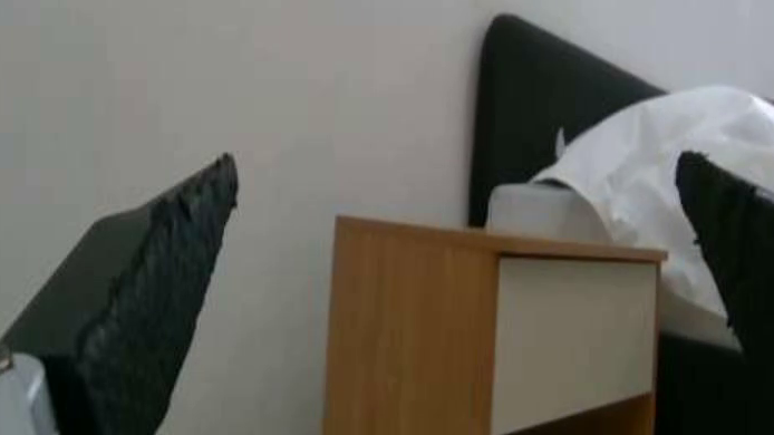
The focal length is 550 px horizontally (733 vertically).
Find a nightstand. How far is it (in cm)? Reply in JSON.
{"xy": [491, 357], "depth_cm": 55.0}
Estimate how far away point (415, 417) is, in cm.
62.2
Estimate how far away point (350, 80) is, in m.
1.00
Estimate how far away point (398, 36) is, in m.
1.07
